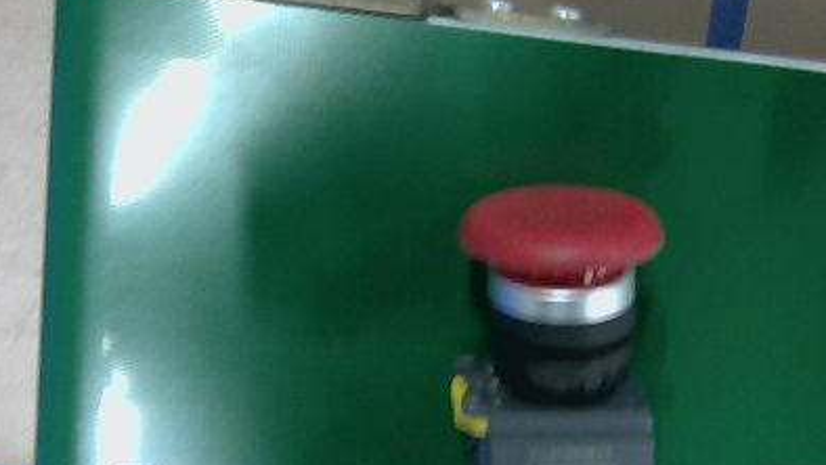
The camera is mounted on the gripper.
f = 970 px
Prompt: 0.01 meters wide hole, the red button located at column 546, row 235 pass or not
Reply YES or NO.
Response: NO

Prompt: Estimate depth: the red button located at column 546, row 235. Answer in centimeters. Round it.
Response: 20 centimeters

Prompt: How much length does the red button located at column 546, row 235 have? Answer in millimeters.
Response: 43 millimeters

